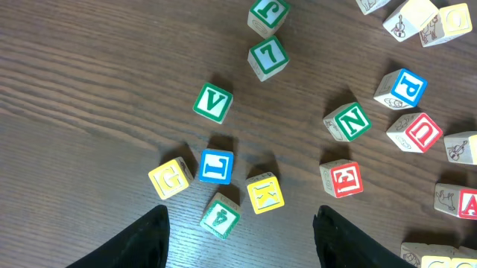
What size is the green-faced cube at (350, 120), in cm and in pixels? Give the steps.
Actual size ≈ 3.9 cm
Edge pixels: (331, 133), (363, 112)
Size in pixels = √((363 − 331)² + (133 − 112)²) = 38 px
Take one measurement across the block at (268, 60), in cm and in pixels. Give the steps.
Actual size ≈ 3.3 cm
Edge pixels: (259, 44), (277, 73)
Size in pixels = √((277 − 259)² + (73 − 44)²) = 34 px
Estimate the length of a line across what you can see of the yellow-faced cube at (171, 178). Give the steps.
Actual size ≈ 3.1 cm
Edge pixels: (163, 163), (179, 191)
Size in pixels = √((179 − 163)² + (191 − 163)²) = 32 px
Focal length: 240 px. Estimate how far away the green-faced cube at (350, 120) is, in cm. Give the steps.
Depth = focal length × actual size / size in pixels = 240 × 3.9 / 38 = 24.6 cm
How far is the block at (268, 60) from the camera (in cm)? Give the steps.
Depth = focal length × actual size / size in pixels = 240 × 3.3 / 34 = 23.3 cm
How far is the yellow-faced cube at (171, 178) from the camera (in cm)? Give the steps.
Depth = focal length × actual size / size in pixels = 240 × 3.1 / 32 = 23.2 cm
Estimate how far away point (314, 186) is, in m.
0.266
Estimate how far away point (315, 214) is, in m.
0.264
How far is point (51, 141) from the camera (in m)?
0.257
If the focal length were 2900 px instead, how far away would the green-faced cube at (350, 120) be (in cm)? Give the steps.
Depth = focal length × actual size / size in pixels = 2900 × 3.9 / 38 = 297.6 cm
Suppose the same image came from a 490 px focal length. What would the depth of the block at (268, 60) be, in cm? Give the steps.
Depth = focal length × actual size / size in pixels = 490 × 3.3 / 34 = 47.6 cm
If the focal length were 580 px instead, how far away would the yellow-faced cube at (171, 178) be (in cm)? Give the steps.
Depth = focal length × actual size / size in pixels = 580 × 3.1 / 32 = 56.2 cm
